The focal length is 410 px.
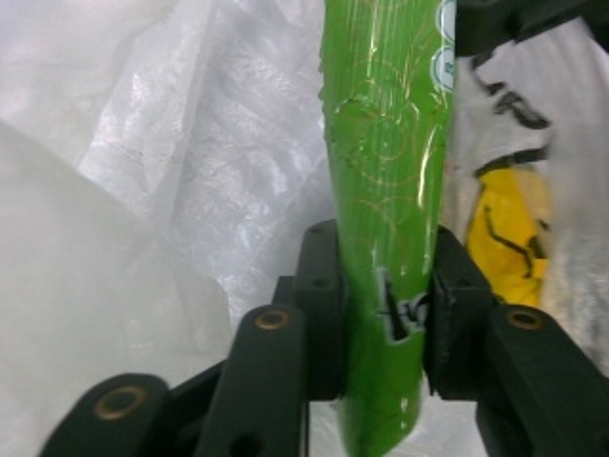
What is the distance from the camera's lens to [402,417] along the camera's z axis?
0.08 meters

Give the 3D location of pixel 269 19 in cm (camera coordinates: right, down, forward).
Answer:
(-1.7, -10.0, 20.0)

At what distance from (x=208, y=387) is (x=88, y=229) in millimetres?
108

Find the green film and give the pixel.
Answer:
[389,143]

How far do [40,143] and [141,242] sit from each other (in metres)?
0.05

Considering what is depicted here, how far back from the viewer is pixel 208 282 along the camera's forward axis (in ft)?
0.54

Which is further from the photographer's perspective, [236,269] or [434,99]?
[236,269]

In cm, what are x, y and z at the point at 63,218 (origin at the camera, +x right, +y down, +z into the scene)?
(-8.4, -0.4, 15.2)

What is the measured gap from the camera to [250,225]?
177mm

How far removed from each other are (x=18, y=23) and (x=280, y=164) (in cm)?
11.2

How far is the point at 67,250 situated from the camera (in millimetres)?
149

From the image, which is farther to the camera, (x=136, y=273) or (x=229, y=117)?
(x=229, y=117)

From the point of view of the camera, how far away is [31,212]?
149mm

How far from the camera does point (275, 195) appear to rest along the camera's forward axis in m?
0.18

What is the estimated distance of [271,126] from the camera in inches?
7.49

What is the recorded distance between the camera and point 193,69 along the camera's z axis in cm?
18.1

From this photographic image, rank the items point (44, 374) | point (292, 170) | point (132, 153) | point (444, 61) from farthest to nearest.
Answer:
1. point (292, 170)
2. point (132, 153)
3. point (44, 374)
4. point (444, 61)

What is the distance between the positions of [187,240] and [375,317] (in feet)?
0.34
